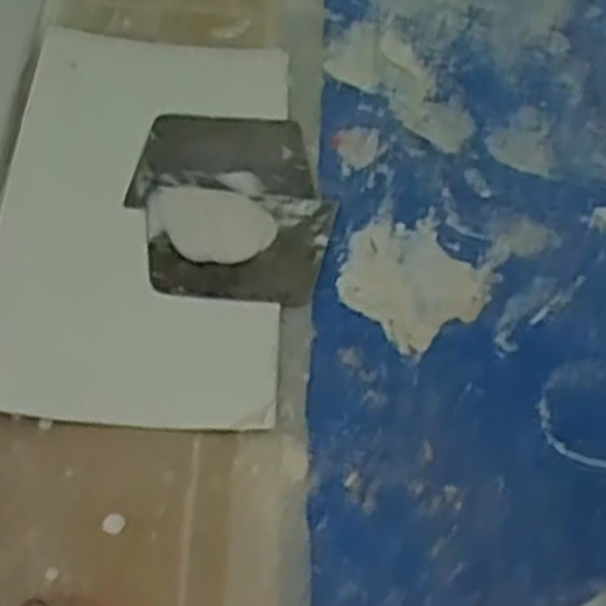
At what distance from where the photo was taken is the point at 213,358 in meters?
0.650

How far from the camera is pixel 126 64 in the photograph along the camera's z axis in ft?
2.577

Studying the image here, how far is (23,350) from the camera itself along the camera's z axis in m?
0.623

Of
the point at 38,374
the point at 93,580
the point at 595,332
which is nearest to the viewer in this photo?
the point at 93,580

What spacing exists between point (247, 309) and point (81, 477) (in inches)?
6.55

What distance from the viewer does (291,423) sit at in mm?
628

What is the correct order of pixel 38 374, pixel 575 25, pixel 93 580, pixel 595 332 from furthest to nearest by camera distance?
pixel 575 25, pixel 595 332, pixel 38 374, pixel 93 580

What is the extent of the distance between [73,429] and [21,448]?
3.5 centimetres

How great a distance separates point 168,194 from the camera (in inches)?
28.66

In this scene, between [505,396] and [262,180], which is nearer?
[505,396]

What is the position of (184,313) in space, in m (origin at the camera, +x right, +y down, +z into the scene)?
(-0.083, 0.007, 0.670)

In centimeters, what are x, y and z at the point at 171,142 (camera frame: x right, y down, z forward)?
(-10.5, -12.8, 76.2)

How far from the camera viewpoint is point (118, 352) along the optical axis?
64.1 cm

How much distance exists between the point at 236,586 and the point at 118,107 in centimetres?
40.3

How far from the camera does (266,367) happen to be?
648mm

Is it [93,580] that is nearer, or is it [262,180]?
[93,580]

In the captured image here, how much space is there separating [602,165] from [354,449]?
0.334 meters

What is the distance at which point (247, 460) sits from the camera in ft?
2.006

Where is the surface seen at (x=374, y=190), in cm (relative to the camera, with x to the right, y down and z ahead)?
(5.5, -8.7, 75.0)

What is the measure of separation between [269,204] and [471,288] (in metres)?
0.164

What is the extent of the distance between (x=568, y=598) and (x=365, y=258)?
0.274m

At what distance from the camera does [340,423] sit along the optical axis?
2.079 feet

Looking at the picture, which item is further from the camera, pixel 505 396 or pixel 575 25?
pixel 575 25
